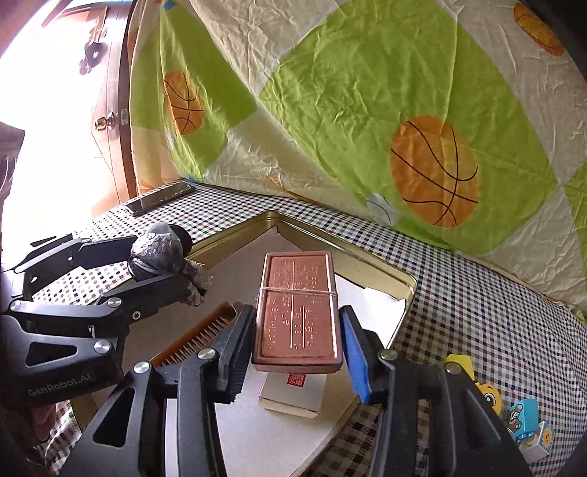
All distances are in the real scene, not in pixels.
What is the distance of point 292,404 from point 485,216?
1.174ft

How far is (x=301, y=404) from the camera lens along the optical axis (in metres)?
0.12

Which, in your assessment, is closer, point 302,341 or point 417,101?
point 302,341

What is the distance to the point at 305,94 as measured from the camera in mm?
287

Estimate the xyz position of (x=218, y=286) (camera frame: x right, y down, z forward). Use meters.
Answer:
(-0.082, 0.035, 0.225)

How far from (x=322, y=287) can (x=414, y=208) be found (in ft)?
0.88

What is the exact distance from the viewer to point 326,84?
26.3cm

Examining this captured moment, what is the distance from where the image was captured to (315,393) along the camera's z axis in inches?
4.93

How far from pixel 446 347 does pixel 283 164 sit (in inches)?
15.09

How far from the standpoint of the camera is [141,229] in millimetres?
320

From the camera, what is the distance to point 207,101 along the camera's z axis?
1.176 ft

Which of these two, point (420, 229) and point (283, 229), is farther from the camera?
point (420, 229)

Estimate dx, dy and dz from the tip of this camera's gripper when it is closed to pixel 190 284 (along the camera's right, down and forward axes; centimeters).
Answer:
(-6.7, -1.6, 0.1)

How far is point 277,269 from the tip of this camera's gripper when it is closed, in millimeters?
30

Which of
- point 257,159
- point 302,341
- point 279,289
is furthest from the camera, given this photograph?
point 257,159

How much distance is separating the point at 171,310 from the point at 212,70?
44.1cm

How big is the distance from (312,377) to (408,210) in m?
0.29

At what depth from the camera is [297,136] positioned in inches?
13.55

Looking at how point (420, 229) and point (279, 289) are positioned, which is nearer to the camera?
point (279, 289)

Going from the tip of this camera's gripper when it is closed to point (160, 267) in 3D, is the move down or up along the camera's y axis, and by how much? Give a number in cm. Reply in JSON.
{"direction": "up", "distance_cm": 2.8}

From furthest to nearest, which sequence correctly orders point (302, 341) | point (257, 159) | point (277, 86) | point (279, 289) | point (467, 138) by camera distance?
point (257, 159), point (277, 86), point (467, 138), point (279, 289), point (302, 341)

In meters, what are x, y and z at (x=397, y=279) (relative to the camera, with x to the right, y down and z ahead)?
(0.102, 0.027, 0.210)

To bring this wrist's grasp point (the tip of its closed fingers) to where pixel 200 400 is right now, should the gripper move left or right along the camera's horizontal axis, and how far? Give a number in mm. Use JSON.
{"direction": "left", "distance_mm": 30}

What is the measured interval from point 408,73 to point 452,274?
11.84 inches

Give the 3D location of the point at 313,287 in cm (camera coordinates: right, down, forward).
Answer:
(0.9, 1.9, 12.2)

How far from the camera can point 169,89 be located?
351mm

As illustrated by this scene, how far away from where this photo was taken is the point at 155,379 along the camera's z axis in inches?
2.44
